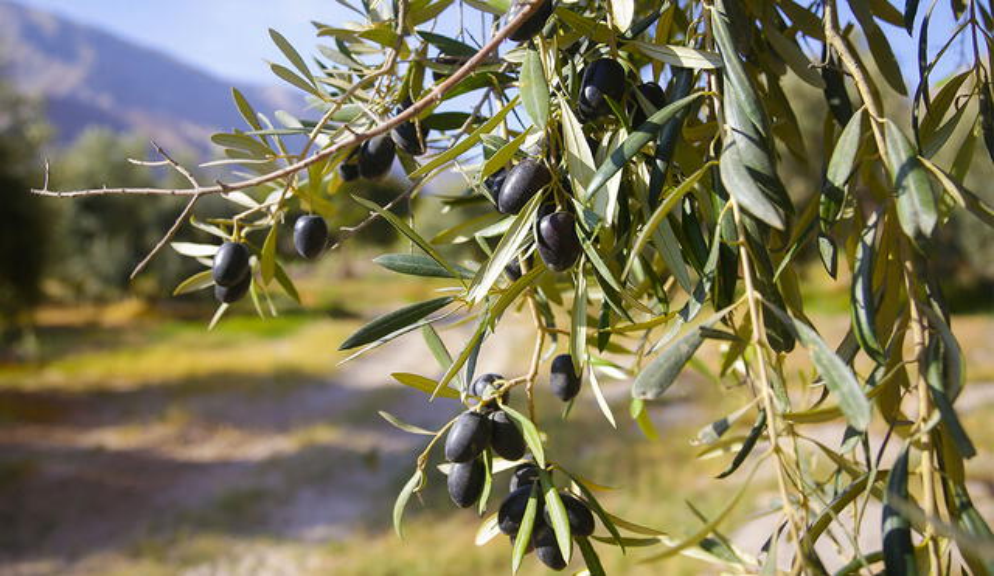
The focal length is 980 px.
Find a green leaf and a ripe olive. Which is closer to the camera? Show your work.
Green leaf: pixel (865, 292), depth: about 33.3 cm
Ripe olive: pixel (600, 87), depth: about 37.0 cm
Comparison: 33.3 < 37.0
Answer: green leaf
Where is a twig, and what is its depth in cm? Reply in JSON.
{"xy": [179, 218], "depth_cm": 36.2}
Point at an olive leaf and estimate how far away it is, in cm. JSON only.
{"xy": [395, 322], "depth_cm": 40.2}
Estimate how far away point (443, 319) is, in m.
0.43
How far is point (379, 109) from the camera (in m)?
0.47
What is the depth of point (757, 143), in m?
0.33
